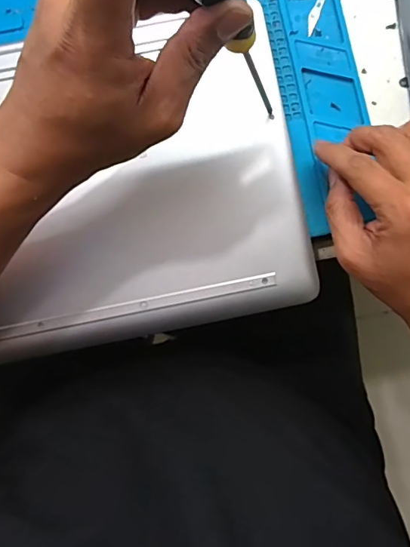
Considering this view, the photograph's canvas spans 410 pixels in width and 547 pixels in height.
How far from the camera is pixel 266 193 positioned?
0.349 m

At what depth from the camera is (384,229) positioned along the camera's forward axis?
0.285m

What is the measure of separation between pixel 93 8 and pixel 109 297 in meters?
0.238

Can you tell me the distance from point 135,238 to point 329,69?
0.206 m

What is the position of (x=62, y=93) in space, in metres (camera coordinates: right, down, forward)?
(-0.061, -0.079, 0.201)

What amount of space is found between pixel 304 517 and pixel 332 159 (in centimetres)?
20.9

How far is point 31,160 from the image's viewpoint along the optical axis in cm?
23.4

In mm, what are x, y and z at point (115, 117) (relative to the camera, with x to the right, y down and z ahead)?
(-39, -72, 208)

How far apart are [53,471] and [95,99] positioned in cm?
25.1

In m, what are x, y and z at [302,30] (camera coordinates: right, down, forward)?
(0.081, -0.204, 0.358)

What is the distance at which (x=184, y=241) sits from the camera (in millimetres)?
366

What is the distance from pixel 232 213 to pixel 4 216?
0.159 metres

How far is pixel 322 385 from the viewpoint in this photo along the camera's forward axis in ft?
1.566

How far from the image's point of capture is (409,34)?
1.131 feet

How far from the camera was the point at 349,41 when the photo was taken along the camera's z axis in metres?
0.353

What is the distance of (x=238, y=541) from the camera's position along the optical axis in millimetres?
267

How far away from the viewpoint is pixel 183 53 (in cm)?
20.7
